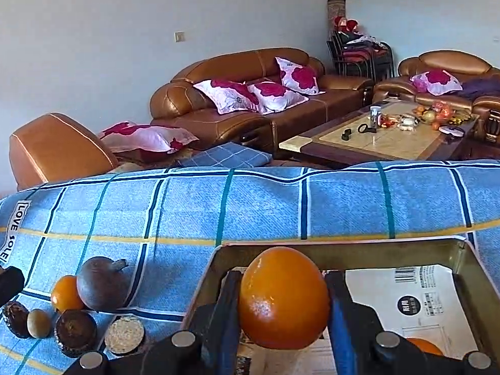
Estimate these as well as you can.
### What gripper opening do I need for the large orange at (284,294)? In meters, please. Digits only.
0.030

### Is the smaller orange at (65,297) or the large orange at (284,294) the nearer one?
large orange

